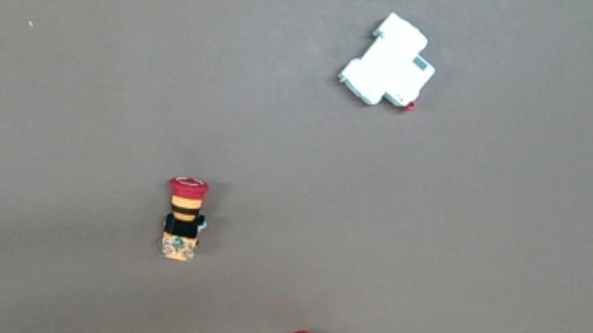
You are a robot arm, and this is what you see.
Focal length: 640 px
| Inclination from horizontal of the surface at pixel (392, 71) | 2 degrees |
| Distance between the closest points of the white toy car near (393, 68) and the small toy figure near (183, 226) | 0.160 m |
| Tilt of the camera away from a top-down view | 6 degrees |
